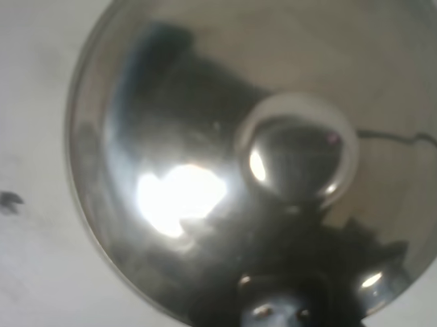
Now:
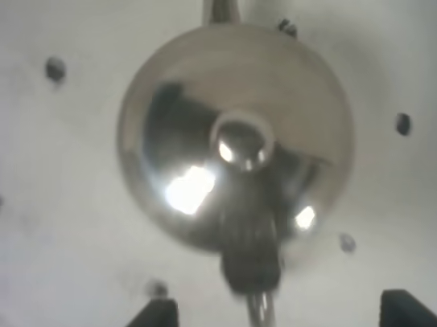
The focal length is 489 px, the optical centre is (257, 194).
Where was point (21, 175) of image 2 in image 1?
[48, 179]
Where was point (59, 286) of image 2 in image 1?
[84, 300]
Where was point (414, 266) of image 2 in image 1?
out of view
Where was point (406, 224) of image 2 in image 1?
out of view
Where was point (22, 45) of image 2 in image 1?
[57, 34]
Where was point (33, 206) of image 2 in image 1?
[60, 214]
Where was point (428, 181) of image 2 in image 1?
out of view
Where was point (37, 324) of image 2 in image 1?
out of view
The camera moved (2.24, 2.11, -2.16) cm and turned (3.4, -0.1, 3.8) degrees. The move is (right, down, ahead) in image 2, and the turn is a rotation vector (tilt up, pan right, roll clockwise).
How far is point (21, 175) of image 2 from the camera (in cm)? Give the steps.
Same point in image 1: (48, 179)
Lens distortion: small
Without the rotation = (48, 179) rotated by (-3.4, 0.1, -3.8) degrees = (49, 222)
Parallax in y = 222 - 175 = 47 px
Pixels from centre = 222 - 194 = 28 px
Depth = (focal length · move down - pixels from centre · move ahead) / parallax = (489 · 2.11 - 28 · (-2.16)) / 47 = (1031.79 - (-60.48)) / 47 = 1092.27 / 47 = 23.2 cm
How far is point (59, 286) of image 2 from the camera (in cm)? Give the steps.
Same point in image 1: (84, 300)
Lens distortion: small
Without the rotation = (84, 300) rotated by (-3.4, 0.1, -3.8) degrees = (91, 342)
Parallax in y = 342 - 286 = 56 px
Pixels from centre = 342 - 194 = 148 px
Depth = (focal length · move down - pixels from centre · move ahead) / parallax = (489 · 2.11 - 148 · (-2.16)) / 56 = (1031.79 - (-319.68)) / 56 = 1351.47 / 56 = 24.1 cm
